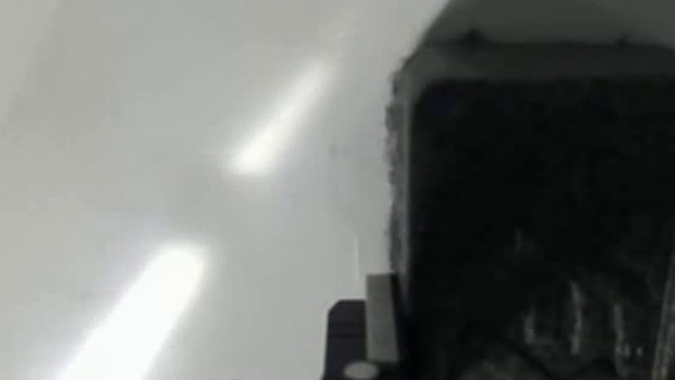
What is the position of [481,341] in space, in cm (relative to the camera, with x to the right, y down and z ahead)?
(2.4, 2.5, 13.5)

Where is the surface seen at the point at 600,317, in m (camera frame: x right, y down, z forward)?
(0.043, 0.021, 0.133)

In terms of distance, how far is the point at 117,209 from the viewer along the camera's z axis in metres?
0.17

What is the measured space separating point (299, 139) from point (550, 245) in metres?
0.06

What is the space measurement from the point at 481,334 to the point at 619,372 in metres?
0.02

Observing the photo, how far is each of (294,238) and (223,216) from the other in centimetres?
1.5

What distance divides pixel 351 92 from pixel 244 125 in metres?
0.02

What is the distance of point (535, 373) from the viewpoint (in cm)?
13.7

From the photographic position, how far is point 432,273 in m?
0.13

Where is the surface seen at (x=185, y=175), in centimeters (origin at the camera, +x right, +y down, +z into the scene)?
(-3.0, -0.3, 16.8)

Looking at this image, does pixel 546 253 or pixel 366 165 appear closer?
pixel 546 253

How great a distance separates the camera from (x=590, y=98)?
123 millimetres

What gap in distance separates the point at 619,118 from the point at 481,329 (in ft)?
0.13

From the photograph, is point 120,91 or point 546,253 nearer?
point 546,253

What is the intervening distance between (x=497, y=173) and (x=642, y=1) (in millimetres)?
45

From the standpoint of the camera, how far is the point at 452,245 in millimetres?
131

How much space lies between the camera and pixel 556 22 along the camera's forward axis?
0.486 feet

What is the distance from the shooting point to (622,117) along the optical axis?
12.4cm

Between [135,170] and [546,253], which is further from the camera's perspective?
[135,170]

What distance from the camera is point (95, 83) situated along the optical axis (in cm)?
16.4

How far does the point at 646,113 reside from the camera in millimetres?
123
